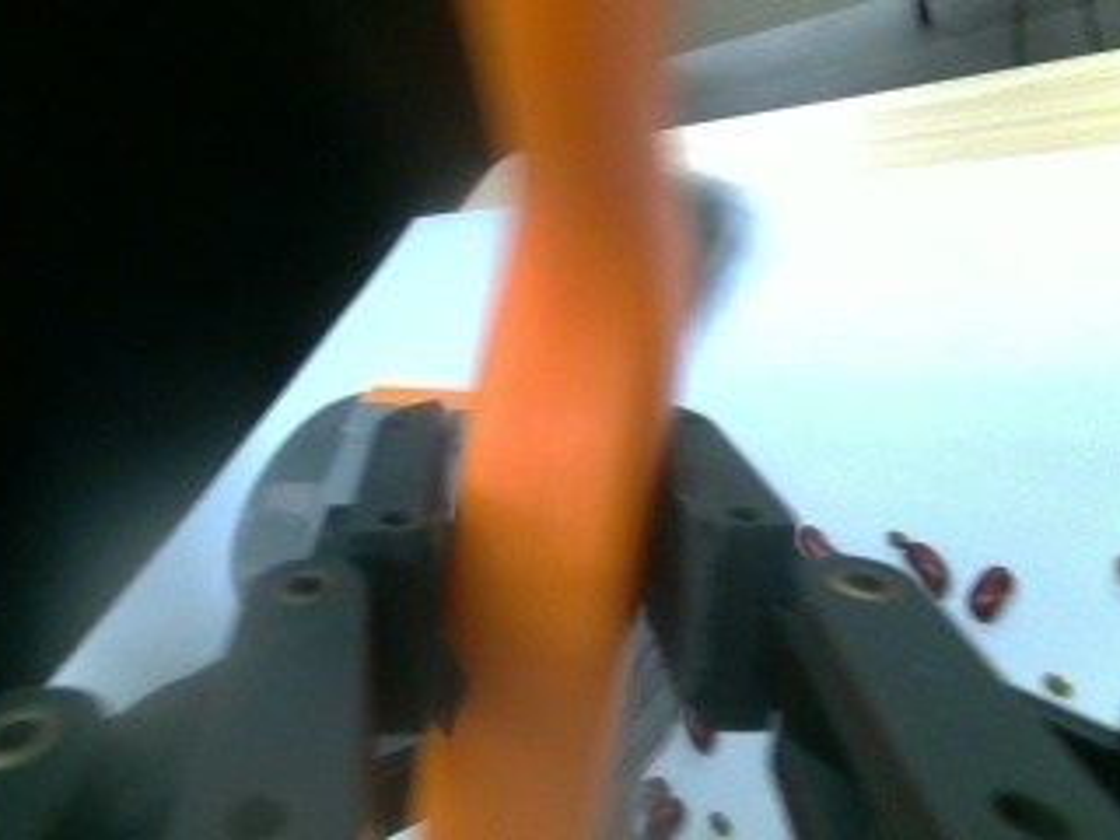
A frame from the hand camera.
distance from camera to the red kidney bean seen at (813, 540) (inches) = 9.6
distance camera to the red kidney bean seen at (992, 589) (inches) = 8.2
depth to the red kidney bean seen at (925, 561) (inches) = 8.7
